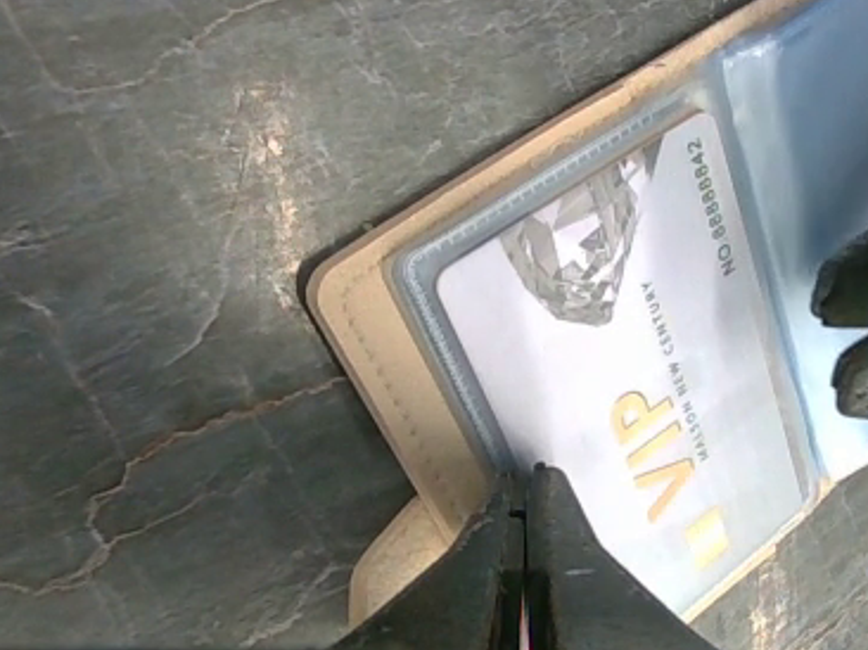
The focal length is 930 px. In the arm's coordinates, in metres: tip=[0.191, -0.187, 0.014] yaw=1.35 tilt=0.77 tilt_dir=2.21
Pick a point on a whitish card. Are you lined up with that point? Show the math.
Whitish card: pixel (622, 376)
Where the gripper would land, going straight down: (498, 479)
Gap right in the image ≈ 0.021 m
Gap up in the image ≈ 0.016 m
Image right, in the arm's axes = (cos(yaw), sin(yaw)) = (cos(1.35), sin(1.35)) = (0.219, 0.976)
Image up, in the arm's axes = (-sin(yaw), cos(yaw)) = (-0.976, 0.219)
Move = gap right · image right + gap up · image up = 0.021 · (0.219, 0.976) + 0.016 · (-0.976, 0.219) = (-0.011, 0.024) m
Target = tip + move = (0.191, -0.187) + (-0.011, 0.024) = (0.180, -0.163) m
Length of the move = √((-0.011)² + 0.024²) = 0.026 m
Lined up (within 0.02 m)? 0.026 ≥ 0.02, so no
